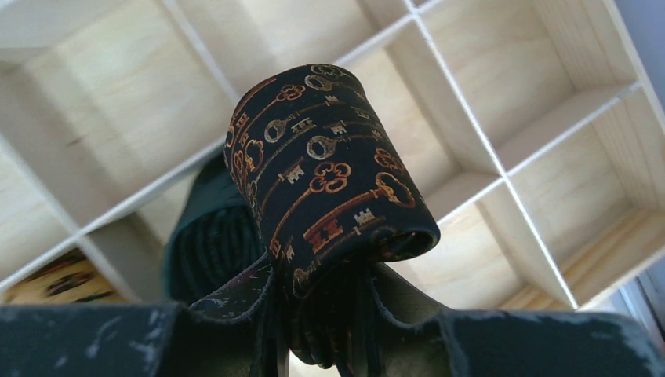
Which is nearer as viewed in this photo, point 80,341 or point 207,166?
point 80,341

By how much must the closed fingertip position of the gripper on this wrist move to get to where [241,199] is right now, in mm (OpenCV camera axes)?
(-37, -16, 4)

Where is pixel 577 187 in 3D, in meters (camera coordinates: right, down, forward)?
(0.193, -0.003, 0.264)

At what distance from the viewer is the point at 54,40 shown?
19.5 cm

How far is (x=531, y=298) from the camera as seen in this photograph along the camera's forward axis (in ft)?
0.846

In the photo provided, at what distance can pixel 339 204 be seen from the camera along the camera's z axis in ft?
0.305

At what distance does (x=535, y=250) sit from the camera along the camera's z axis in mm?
222

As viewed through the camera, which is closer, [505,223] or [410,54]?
[410,54]

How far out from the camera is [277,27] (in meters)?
0.219

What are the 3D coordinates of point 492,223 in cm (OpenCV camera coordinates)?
(12.0, 2.4, 25.3)

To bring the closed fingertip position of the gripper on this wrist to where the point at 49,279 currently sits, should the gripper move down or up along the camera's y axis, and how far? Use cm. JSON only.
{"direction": "down", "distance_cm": 2.7}

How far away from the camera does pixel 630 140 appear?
236 mm

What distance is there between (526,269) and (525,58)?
155mm

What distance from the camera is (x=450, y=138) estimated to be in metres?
0.232

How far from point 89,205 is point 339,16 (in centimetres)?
19.3

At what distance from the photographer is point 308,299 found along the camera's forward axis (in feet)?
0.312

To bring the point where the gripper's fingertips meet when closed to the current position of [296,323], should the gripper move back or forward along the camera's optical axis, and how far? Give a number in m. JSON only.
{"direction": "back", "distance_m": 0.049}

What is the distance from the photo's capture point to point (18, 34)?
0.177 metres

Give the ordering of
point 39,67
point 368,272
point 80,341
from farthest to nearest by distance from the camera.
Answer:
point 39,67 → point 368,272 → point 80,341

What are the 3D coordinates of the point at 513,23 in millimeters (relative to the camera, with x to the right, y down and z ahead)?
(129, -119, 241)

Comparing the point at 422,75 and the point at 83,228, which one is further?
the point at 422,75

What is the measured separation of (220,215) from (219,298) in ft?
0.287

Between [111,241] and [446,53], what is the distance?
246mm

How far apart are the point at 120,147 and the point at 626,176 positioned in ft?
1.194

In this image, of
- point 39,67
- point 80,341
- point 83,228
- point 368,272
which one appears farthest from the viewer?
point 39,67

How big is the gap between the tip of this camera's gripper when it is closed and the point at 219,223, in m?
0.051

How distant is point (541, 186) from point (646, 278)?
13.6cm
